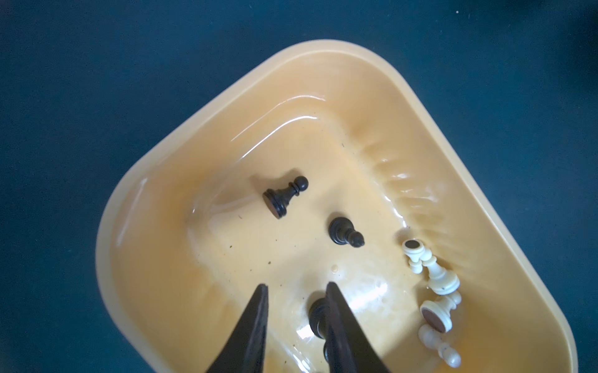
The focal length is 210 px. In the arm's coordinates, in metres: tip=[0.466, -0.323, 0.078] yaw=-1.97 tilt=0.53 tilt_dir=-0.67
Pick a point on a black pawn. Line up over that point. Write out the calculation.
Black pawn: pixel (277, 198)
Where the gripper would land: (285, 259)
Offset right in the image ~ -0.006 m
Offset up in the image ~ 0.042 m
Image right, in the arm's axes = (cos(yaw), sin(yaw)) = (cos(-1.97), sin(-1.97)) = (-0.389, -0.921)
Image up, in the arm's axes = (-sin(yaw), cos(yaw)) = (0.921, -0.389)
Move = offset right * image right + offset up * image up = -0.006 * (-0.389, -0.921) + 0.042 * (0.921, -0.389) = (0.041, -0.011) m
Goal = tip + move = (0.466, -0.323) + (0.041, -0.011) = (0.507, -0.334) m
Length of the move = sqrt(0.041**2 + (-0.011)**2) = 0.042 m
Lined up before moving (within 0.02 m)? 0.042 >= 0.02, so no
